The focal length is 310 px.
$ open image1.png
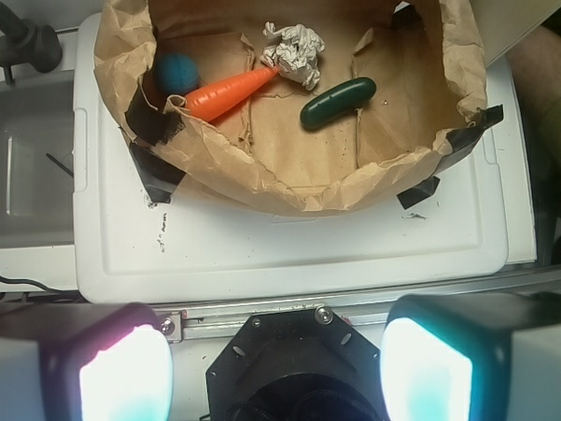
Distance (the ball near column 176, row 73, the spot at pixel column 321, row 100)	5.2 inches
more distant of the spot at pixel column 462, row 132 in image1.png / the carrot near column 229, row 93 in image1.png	the carrot near column 229, row 93 in image1.png
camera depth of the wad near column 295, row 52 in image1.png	10.5 inches
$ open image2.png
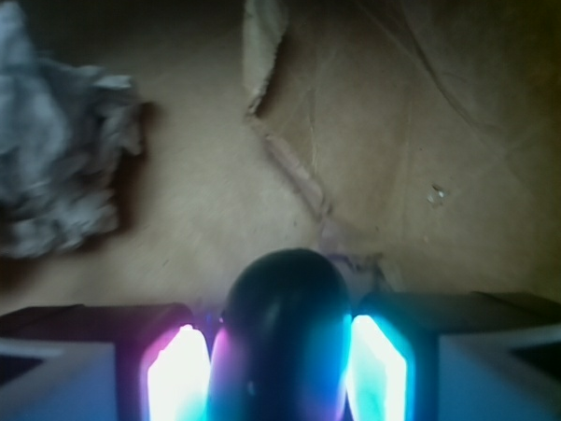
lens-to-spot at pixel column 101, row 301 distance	2.9 inches
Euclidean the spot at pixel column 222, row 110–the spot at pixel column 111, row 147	1.2 inches
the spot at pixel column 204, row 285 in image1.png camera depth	11.4 inches
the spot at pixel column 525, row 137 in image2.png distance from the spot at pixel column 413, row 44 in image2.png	1.5 inches
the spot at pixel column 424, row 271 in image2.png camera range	3.0 inches
